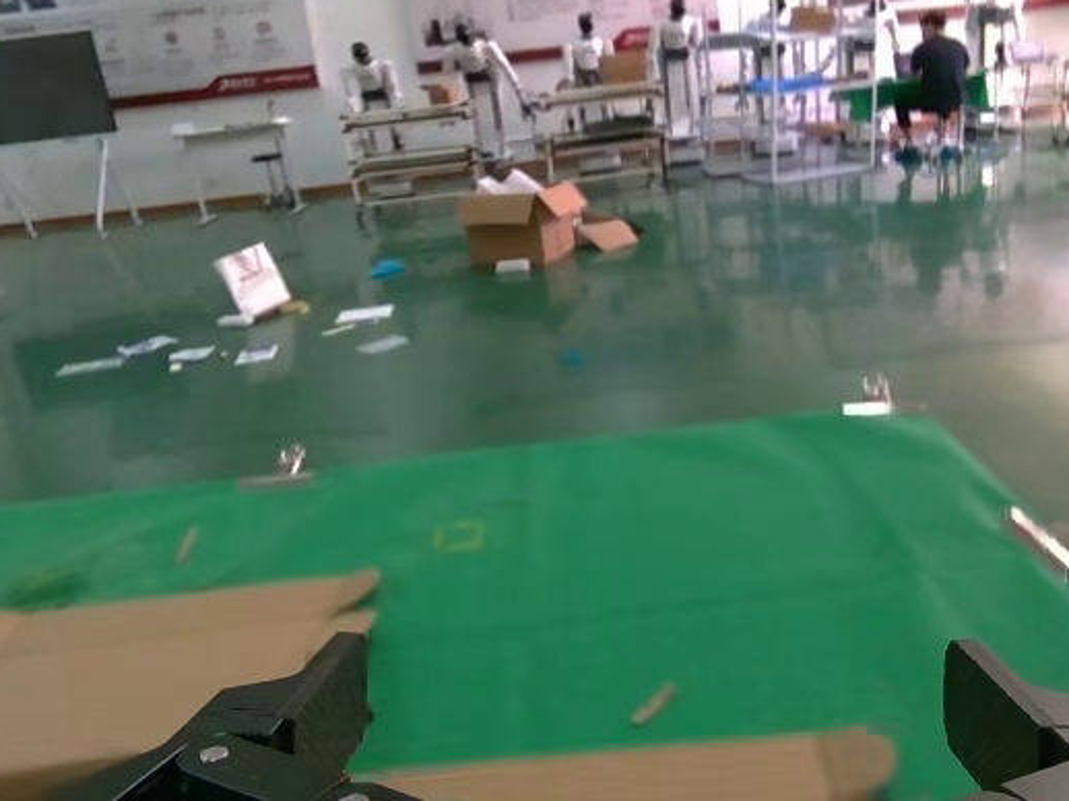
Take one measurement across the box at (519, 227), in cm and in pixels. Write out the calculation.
True size ≈ 60.6 cm
Endpoints: (467, 233), (574, 222)
Size in the image = √((574 − 467)² + (233 − 222)²) = 108 px
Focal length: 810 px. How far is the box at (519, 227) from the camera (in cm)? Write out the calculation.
Distance = focal length × true size / size in the image = 810 × 60.6 / 108 = 454.5 cm
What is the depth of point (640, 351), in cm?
332.9
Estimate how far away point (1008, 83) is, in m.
7.049
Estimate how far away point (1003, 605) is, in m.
0.510
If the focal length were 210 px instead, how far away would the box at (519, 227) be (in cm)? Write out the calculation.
Distance = focal length × true size / size in the image = 210 × 60.6 / 108 = 117.8 cm
